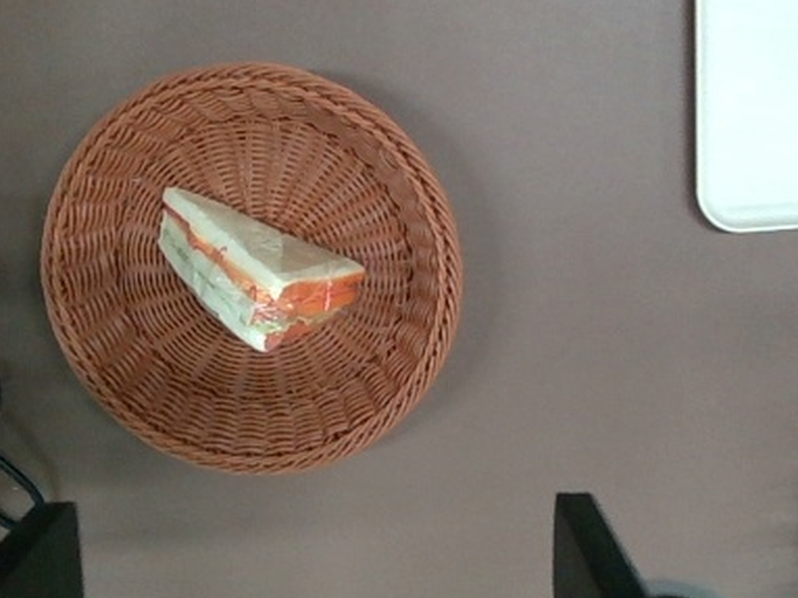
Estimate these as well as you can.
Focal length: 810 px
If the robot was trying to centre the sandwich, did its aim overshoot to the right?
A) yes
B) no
A)

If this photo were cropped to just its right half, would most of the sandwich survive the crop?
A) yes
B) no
B)

